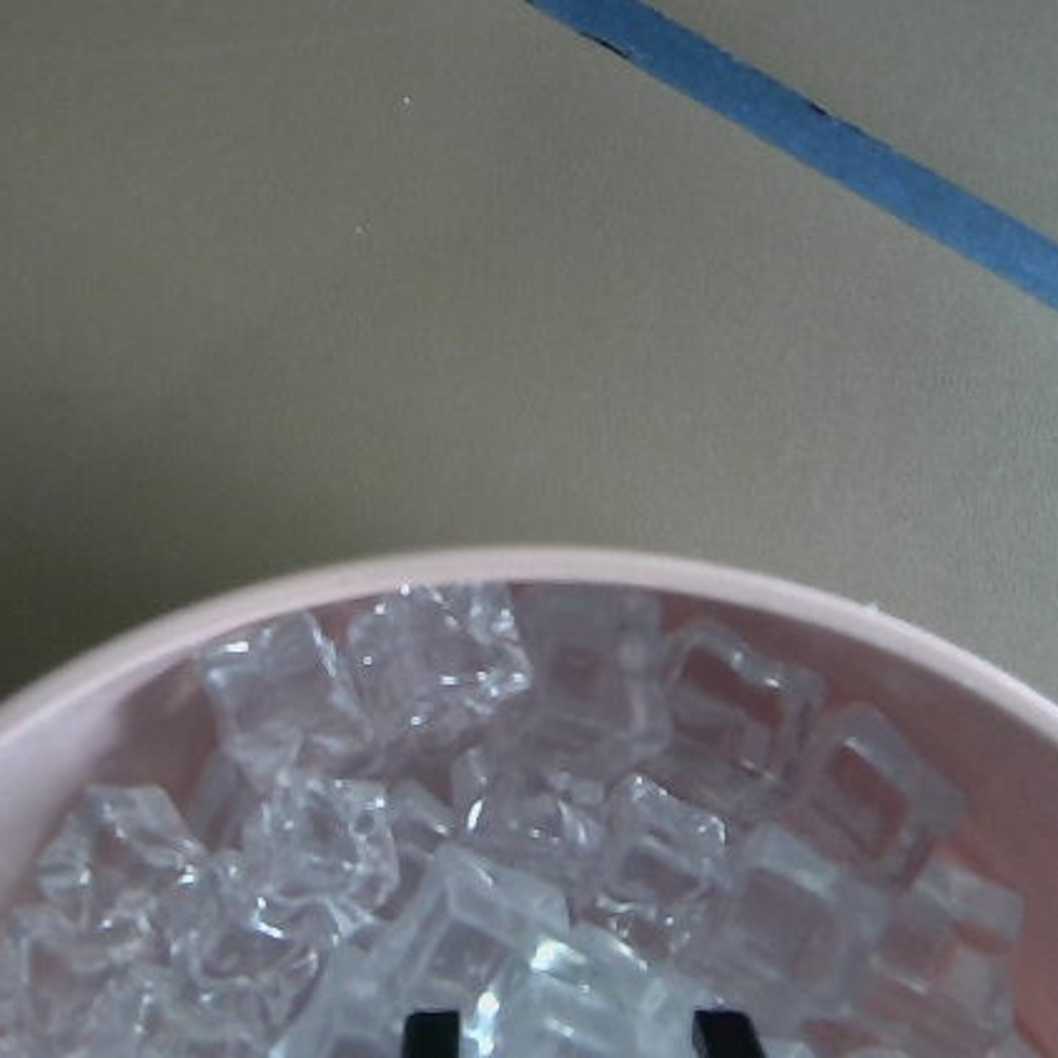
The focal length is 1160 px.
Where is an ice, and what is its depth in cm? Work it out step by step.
Pixel: (871, 806)
Opposite edges: (807, 747), (933, 846)
Size in the image = √((933 - 807)² + (846 - 747)²) = 160 px
True size ≈ 2.4 cm
Distance from the camera = focal length × true size / size in the image = 1160 × 2.4 / 160 = 17.4 cm
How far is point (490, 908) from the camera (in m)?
0.173
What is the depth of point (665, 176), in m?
0.213
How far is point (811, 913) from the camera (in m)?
0.176
